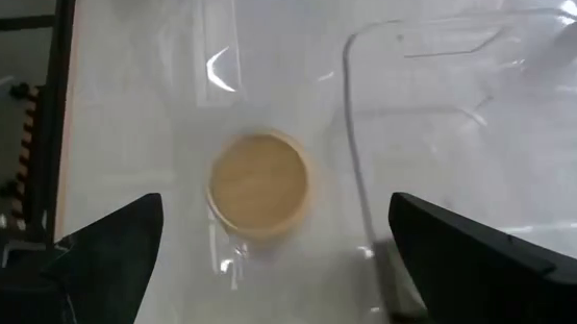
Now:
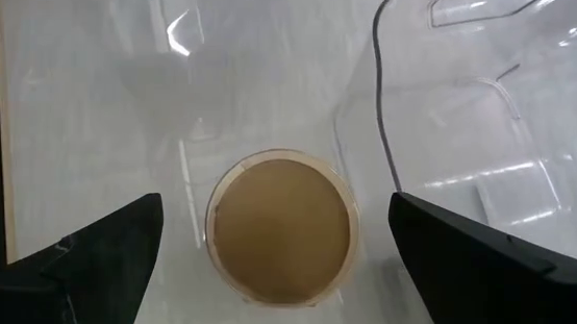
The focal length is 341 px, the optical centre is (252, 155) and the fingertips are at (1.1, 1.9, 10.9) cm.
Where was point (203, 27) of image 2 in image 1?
[240, 61]
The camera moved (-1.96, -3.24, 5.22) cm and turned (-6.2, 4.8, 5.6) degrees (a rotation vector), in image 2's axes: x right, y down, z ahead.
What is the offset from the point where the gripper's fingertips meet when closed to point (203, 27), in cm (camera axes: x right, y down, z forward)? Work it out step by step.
Match in image 1: (240, 61)
Lens distortion: small
With the camera's turn undone = (240, 61) rotated by (6.2, -4.8, -5.6) degrees = (199, 22)
Parallax in y = 22 - 27 = -5 px, too small to triangulate
Estimated depth: about 27.3 cm
Right of the camera = (x - centre x) * depth / focal length = (203 - 252) * 27.3 / 341 = -3.9 cm
Down from the camera = (y - centre y) * depth / focal length = (27 - 155) * 27.3 / 341 = -10.2 cm
From the fingertips = (right, down, depth) - fingertips = (-3.9, -10.2, 27.3) - (1.1, 1.9, 10.9) = (-5.0, -12.1, 16.4) cm
Between the fingers? no
